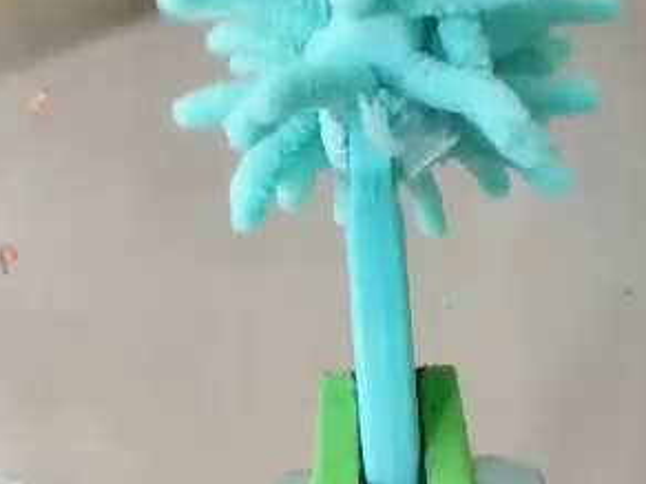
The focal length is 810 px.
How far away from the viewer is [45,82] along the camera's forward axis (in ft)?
2.737

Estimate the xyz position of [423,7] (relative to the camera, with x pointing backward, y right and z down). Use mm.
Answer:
(-121, 15, -36)

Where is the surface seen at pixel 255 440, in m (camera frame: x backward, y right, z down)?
(-0.632, -0.055, 0.160)

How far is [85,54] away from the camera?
77.1cm

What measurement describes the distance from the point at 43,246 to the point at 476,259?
0.535 metres

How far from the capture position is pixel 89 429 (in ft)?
2.681

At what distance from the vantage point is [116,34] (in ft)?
2.388

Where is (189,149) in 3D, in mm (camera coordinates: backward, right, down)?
(-658, -111, -76)

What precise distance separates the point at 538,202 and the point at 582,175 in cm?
3.2

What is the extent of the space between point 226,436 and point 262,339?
0.102m

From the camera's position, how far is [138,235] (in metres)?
0.722

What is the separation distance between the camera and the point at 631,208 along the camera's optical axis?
40.7 cm

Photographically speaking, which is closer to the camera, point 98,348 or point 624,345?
point 624,345

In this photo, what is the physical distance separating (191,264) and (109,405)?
0.697 ft

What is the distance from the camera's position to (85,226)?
0.786 m

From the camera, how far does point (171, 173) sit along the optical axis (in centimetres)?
68.1

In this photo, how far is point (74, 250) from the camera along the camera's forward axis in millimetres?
808

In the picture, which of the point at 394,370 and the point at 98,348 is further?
the point at 98,348

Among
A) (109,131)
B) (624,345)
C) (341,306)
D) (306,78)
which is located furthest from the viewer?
(109,131)

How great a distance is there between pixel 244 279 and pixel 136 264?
151 mm

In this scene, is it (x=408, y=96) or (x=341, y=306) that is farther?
(x=341, y=306)

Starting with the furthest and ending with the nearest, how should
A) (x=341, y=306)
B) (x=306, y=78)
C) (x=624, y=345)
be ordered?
(x=341, y=306)
(x=624, y=345)
(x=306, y=78)

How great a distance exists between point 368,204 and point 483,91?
0.026 metres
